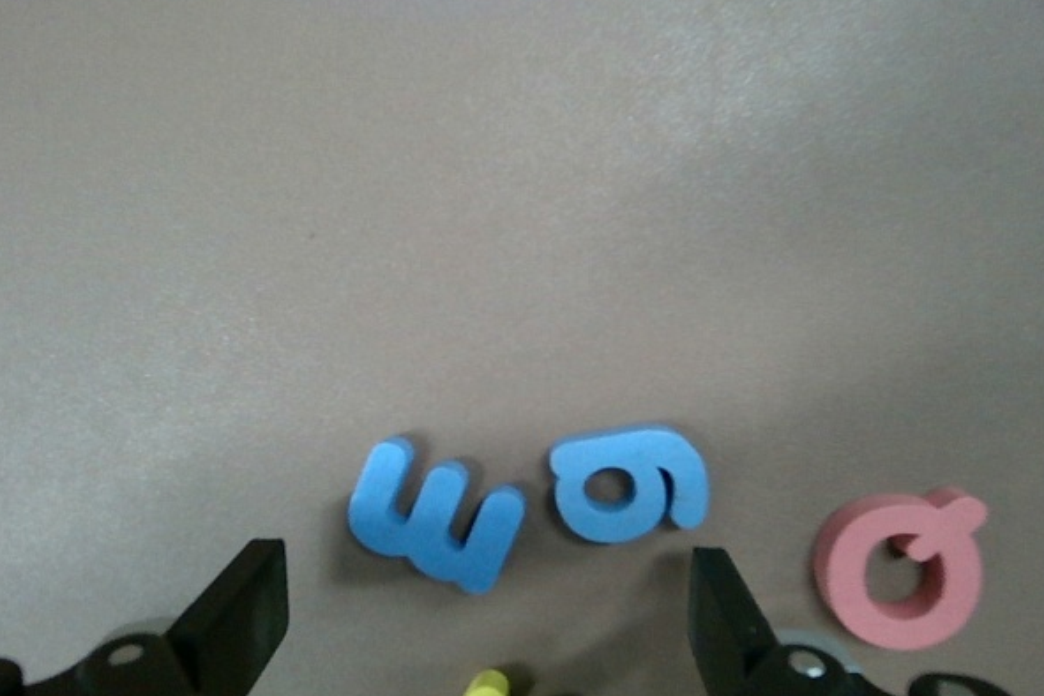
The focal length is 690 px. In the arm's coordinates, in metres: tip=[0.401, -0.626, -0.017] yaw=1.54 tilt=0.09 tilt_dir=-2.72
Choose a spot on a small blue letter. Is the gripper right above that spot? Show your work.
Small blue letter: at (417, 537)
Spot straight below the gripper: (488, 579)
Gap right in the image: about -0.013 m
Gap up in the image: about 0.016 m
Image right, in the arm's axes = (cos(yaw), sin(yaw)) = (cos(1.54), sin(1.54)) = (0.031, 1.000)
Image up, in the arm's axes = (-sin(yaw), cos(yaw)) = (-1.000, 0.031)
Move = gap right * image right + gap up * image up = -0.013 * (0.031, 1.000) + 0.016 * (-1.000, 0.031) = (-0.016, -0.013) m
Target = tip + move = (0.401, -0.626) + (-0.016, -0.013) = (0.385, -0.639) m
Distance to move = sqrt((-0.016)^2 + (-0.013)^2) = 0.021 m
Lined up (within 0.02 m)? 0.021 >= 0.02, so no
